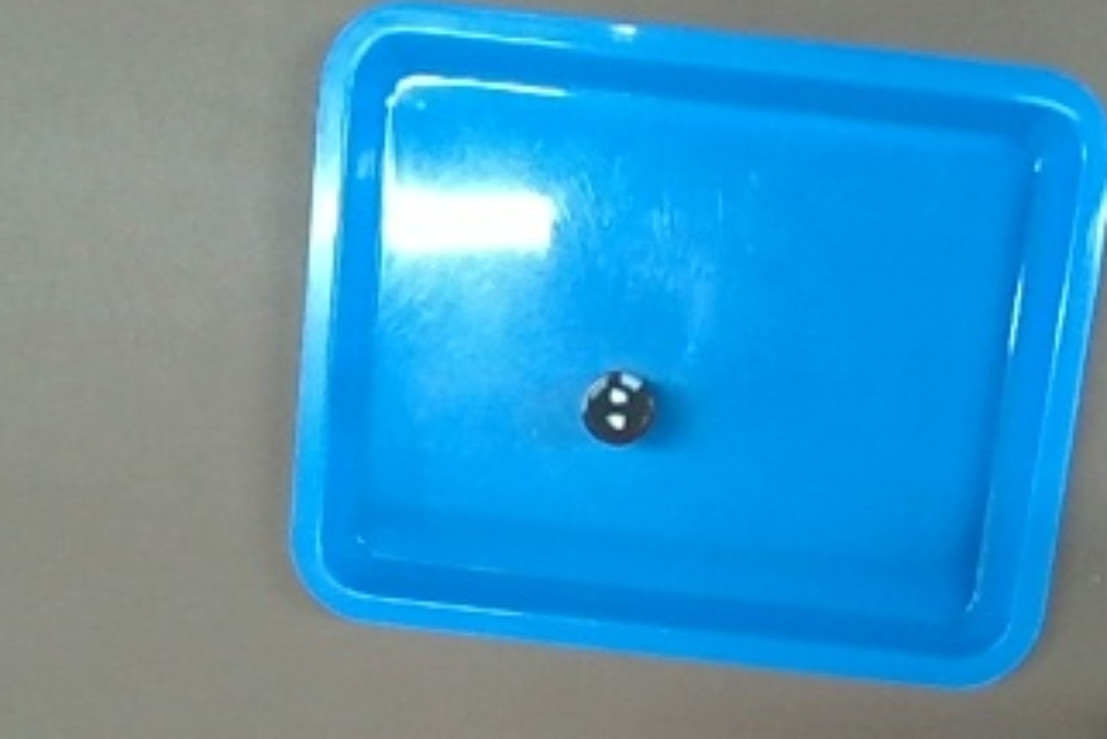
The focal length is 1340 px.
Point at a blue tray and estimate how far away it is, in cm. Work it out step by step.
Position in the image: (826, 242)
Endpoints: (308, 300), (1076, 387)
Size in the image = √((1076 − 308)² + (387 − 300)²) = 773 px
Actual size ≈ 33.1 cm
Distance = focal length × actual size ÷ size in the image = 1340 × 33.1 ÷ 773 = 57.4 cm
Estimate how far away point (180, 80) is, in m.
0.580
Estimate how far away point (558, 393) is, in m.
0.601
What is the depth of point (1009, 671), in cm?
62.2
